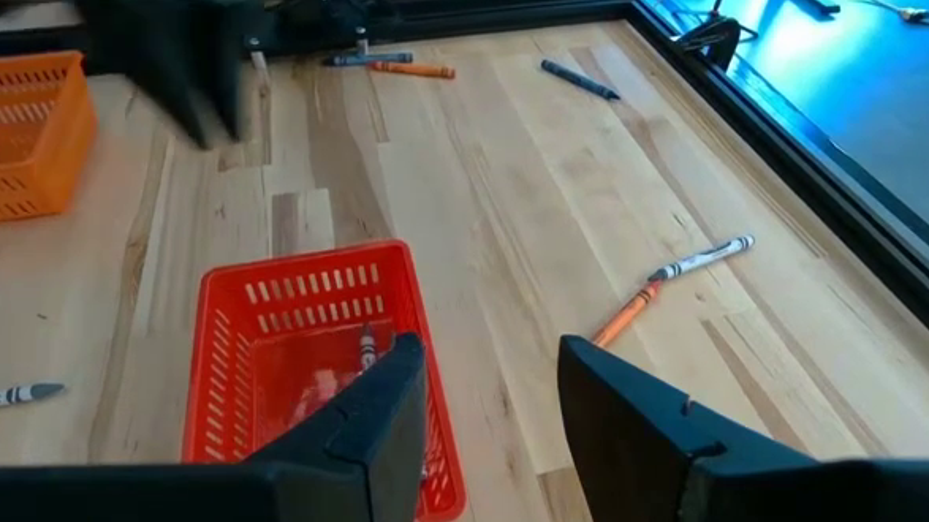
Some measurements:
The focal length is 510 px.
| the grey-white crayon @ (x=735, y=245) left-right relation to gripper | Right. |
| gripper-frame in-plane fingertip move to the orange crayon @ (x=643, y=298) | 113 mm right, 78 mm down. |
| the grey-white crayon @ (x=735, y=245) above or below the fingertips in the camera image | Above. |
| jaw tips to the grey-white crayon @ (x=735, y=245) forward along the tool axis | 250 mm. |
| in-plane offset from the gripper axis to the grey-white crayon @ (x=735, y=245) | 190 mm right, 56 mm down. |
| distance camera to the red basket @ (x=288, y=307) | 301 mm. |
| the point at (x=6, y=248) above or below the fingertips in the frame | Above. |
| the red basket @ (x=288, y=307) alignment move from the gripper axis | 107 mm left, 71 mm down. |
